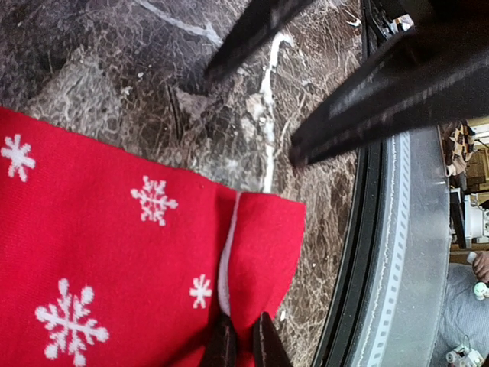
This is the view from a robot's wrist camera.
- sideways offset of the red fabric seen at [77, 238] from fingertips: 4.9 cm left
